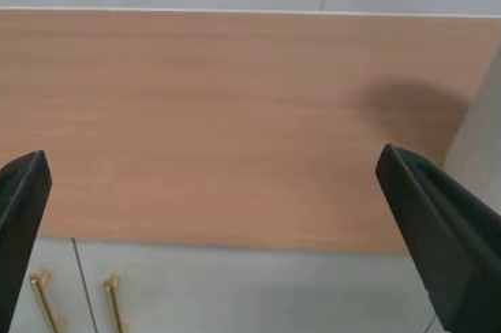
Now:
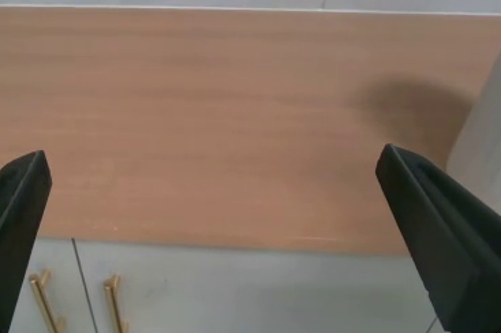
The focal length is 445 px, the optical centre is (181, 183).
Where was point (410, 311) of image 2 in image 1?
[408, 311]
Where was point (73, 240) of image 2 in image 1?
[73, 240]
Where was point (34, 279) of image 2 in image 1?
[35, 279]
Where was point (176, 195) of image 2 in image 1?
[176, 195]
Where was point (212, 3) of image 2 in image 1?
[211, 5]
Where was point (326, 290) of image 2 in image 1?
[325, 289]
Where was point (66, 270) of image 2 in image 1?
[66, 270]
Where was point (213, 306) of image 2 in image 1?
[213, 306]
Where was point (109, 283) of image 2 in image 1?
[109, 282]
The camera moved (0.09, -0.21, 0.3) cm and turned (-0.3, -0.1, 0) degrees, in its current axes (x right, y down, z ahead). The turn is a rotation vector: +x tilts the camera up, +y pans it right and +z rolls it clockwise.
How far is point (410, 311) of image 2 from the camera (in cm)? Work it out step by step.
Match in image 1: (408, 311)
Lens distortion: small
Without the rotation = (408, 311) rotated by (0.3, 0.1, 0) degrees = (409, 309)
Parallax in y = 309 - 311 = -2 px, too small to triangulate
Depth by eye ≈ 50.4 cm
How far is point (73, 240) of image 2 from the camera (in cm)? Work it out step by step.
Match in image 1: (73, 240)
Lens distortion: small
Without the rotation = (73, 240) rotated by (0.3, 0.1, 0) degrees = (74, 238)
Parallax in y = 238 - 240 = -2 px, too small to triangulate
Depth by eye ≈ 44.3 cm
